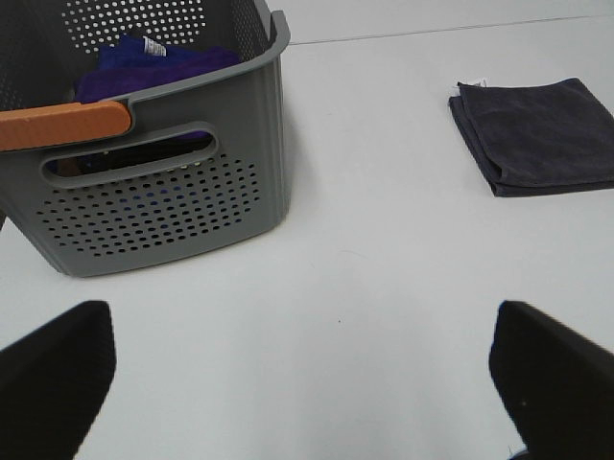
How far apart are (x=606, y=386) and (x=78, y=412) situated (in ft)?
0.339

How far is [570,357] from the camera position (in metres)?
0.092

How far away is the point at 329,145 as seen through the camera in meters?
0.538

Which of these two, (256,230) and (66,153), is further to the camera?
(256,230)

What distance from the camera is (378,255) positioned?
1.429ft

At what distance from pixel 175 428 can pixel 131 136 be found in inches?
8.33

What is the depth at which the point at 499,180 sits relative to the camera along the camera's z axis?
0.474 metres

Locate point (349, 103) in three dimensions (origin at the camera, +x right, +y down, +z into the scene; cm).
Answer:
(5.5, -13.1, 58.8)

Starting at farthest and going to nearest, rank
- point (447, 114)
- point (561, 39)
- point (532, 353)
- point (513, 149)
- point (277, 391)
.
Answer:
1. point (561, 39)
2. point (447, 114)
3. point (513, 149)
4. point (277, 391)
5. point (532, 353)

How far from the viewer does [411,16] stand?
28.55 inches

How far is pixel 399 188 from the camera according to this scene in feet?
1.606

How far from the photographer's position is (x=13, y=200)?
33.5cm

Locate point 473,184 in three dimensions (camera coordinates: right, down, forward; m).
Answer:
(0.173, -0.025, 0.488)

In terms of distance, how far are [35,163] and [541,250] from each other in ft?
1.352

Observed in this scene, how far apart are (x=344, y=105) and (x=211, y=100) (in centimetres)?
30.3

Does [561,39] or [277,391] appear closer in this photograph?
[277,391]

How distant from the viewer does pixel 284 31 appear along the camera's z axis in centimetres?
33.0

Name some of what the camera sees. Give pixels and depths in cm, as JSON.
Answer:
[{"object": "orange handle", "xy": [62, 125], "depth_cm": 28.7}]
